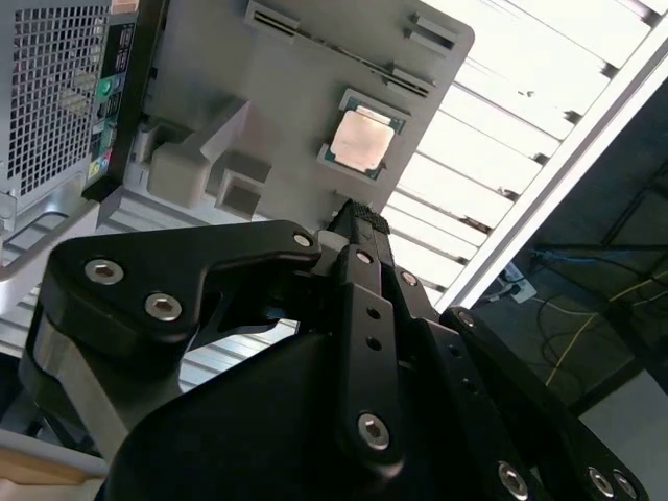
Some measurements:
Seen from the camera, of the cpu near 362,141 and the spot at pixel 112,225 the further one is the spot at pixel 112,225.
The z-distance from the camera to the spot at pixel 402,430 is seven centimetres.
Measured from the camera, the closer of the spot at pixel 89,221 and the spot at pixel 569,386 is the spot at pixel 89,221.
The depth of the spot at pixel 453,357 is nine centimetres.
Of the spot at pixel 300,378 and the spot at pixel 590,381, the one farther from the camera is the spot at pixel 590,381.
